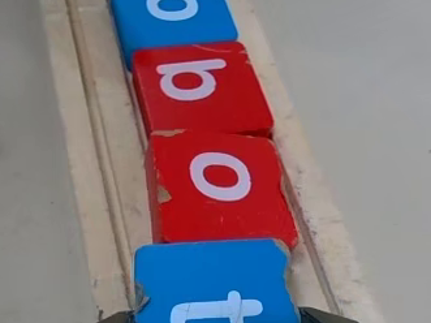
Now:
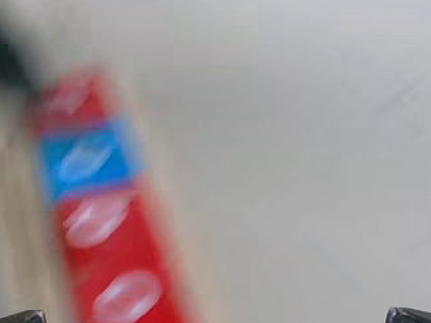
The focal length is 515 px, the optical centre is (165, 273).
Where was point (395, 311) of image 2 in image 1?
on the gripper
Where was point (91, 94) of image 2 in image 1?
out of view
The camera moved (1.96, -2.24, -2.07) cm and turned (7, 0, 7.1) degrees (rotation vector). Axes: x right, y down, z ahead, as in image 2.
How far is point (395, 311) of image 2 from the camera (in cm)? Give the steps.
Match in image 1: it moves with the camera, so can't triangulate
Estimated depth ≈ 10.1 cm
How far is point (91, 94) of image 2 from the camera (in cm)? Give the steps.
Match in image 1: out of view, so can't triangulate
Estimated depth ≈ 19.6 cm
